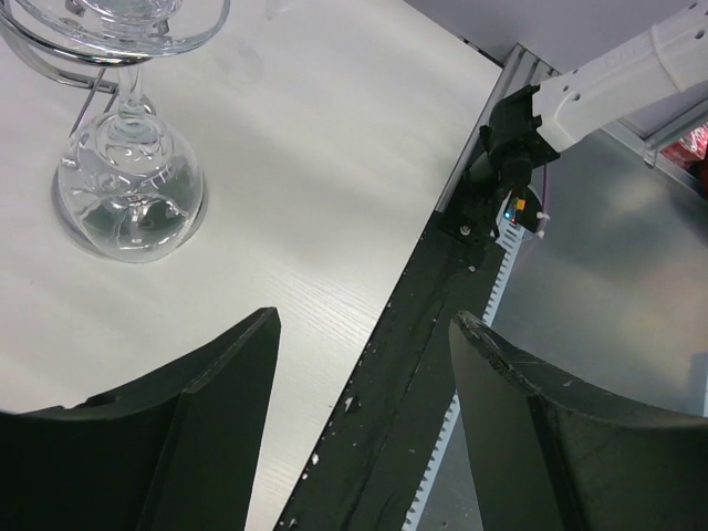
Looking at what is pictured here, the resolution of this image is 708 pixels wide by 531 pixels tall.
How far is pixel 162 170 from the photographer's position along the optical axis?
45.4cm

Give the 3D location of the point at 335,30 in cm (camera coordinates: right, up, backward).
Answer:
(-3.5, 34.4, -62.6)

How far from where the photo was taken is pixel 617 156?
0.721m

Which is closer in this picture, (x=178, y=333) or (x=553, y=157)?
(x=178, y=333)

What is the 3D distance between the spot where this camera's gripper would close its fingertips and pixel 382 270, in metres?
0.370

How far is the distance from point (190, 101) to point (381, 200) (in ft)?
0.855

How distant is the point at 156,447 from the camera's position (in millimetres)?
66

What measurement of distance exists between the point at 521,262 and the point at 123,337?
19.01 inches

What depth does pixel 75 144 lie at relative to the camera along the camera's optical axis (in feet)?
1.434

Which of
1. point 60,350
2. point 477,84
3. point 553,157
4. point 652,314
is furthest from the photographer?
point 477,84

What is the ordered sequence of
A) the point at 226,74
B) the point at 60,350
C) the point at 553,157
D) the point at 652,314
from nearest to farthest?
the point at 60,350 → the point at 553,157 → the point at 226,74 → the point at 652,314

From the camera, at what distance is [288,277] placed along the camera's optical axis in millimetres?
481

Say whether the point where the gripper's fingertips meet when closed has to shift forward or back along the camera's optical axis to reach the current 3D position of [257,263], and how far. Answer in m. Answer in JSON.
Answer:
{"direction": "forward", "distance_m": 0.327}

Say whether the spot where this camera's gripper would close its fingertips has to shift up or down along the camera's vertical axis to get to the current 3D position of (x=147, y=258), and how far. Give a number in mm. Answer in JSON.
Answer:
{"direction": "up", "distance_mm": 27}

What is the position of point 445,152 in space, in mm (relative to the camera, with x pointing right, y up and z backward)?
(121, 162, -612)

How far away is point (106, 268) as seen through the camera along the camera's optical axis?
0.428m

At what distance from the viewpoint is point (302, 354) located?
45.8cm

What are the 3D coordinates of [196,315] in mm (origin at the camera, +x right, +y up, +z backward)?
(-166, -50, -439)

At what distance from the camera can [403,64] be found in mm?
645

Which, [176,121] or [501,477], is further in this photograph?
[176,121]

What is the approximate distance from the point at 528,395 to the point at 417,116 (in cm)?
59.2

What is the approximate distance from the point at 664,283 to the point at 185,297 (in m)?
0.676

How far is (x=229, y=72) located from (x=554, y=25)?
1.710 ft

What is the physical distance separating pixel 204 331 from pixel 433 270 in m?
0.275

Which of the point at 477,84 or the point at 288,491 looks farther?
the point at 477,84

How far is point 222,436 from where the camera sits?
0.312 ft

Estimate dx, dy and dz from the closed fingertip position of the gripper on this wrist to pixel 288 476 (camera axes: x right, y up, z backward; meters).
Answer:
(-0.070, -0.183, -0.265)
